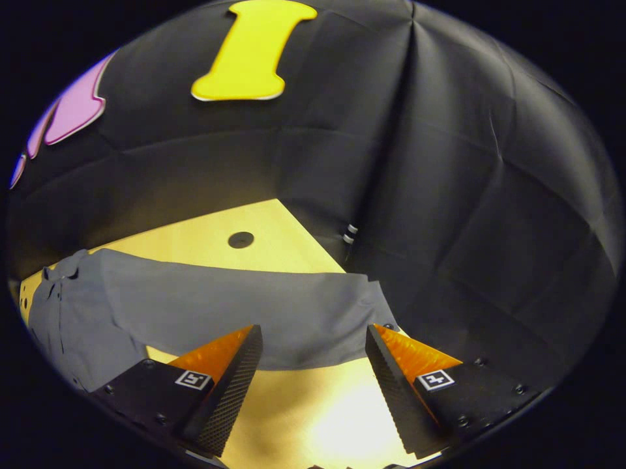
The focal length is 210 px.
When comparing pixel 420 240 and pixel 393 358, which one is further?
pixel 420 240

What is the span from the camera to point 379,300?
10.43 inches

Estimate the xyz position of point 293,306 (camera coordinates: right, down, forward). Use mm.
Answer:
(-27, 112, 269)

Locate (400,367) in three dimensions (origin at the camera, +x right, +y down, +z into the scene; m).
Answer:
(0.043, 0.074, 0.076)

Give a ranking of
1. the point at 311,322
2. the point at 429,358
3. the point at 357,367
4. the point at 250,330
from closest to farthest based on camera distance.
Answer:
1. the point at 429,358
2. the point at 250,330
3. the point at 357,367
4. the point at 311,322

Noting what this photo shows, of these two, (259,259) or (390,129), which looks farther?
(390,129)

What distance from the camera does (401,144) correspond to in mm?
456

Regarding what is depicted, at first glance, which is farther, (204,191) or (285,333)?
(204,191)

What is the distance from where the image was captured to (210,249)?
14.19 inches

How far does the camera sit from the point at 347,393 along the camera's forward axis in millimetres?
169

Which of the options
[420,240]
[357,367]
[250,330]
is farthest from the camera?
[420,240]

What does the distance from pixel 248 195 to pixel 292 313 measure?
344 millimetres

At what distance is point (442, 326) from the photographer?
50.3cm

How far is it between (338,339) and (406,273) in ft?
1.341

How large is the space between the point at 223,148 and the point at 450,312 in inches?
29.44

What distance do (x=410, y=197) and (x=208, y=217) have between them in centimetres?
49.7

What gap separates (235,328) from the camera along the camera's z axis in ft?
0.751

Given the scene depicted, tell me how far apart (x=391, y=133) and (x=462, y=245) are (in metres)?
0.374

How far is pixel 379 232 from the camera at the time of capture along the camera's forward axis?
577 mm

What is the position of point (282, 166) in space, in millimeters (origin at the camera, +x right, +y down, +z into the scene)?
(-72, -181, 462)

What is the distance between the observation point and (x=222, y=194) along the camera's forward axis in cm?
43.3

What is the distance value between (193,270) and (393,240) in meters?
0.497

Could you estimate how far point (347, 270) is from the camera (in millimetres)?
695
